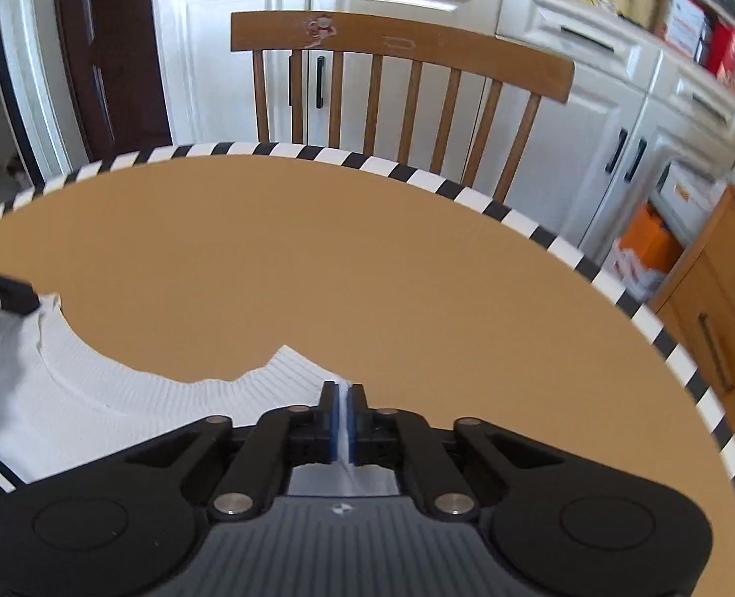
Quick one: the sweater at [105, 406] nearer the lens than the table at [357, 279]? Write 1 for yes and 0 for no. 1
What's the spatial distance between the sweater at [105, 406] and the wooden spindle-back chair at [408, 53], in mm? 515 mm
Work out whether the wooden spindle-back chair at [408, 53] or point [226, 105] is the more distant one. point [226, 105]
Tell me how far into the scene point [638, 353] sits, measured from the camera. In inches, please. 8.2 in
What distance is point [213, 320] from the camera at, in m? 0.195 m
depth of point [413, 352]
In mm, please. 195 mm
